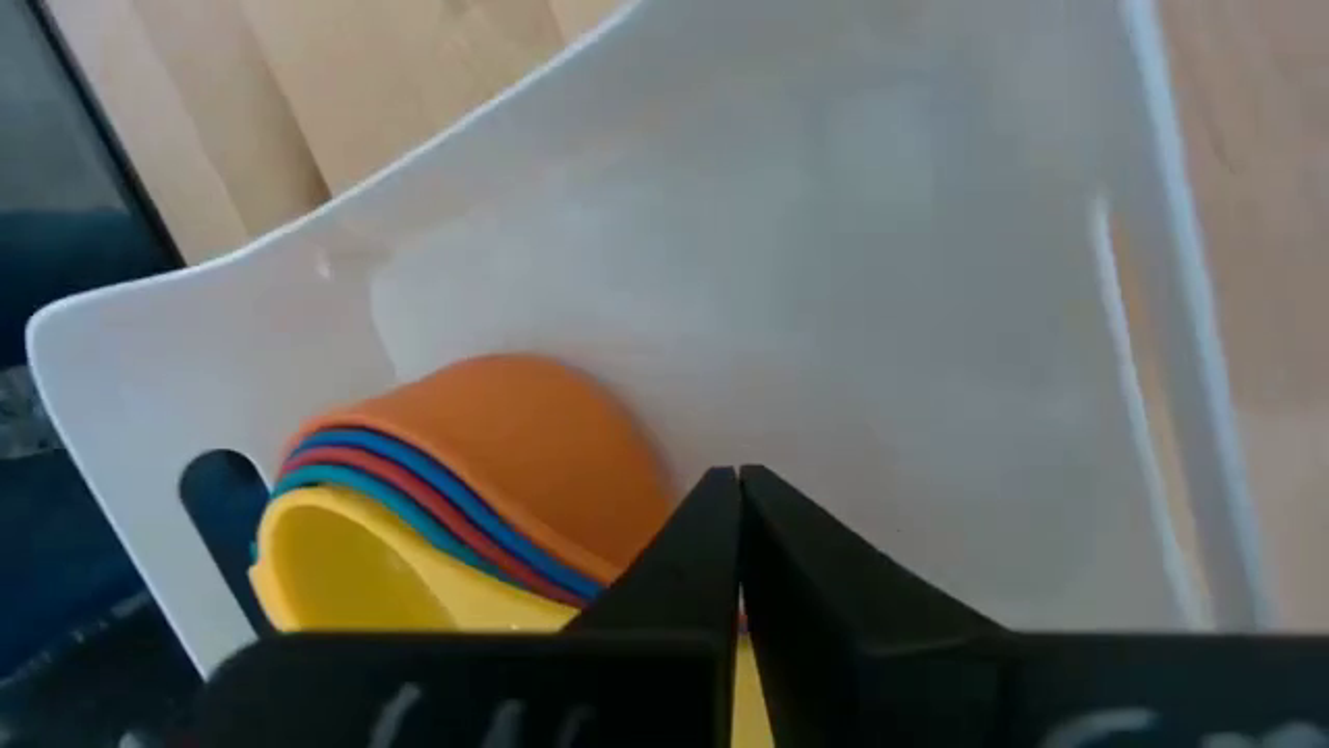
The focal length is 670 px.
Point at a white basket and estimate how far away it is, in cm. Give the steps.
Location: (769, 210)
Edges: (32, 352), (1208, 302)
Apparent size = √((1208 - 32)² + (352 - 302)²) = 1177 px
Physical size ≈ 21.5 cm
Depth = focal length · physical size / apparent size = 670 · 21.5 / 1177 = 12.2 cm
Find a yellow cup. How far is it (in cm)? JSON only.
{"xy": [347, 574], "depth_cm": 14.7}
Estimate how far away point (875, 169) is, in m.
0.123
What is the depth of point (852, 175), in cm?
12.6
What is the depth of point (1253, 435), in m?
0.111
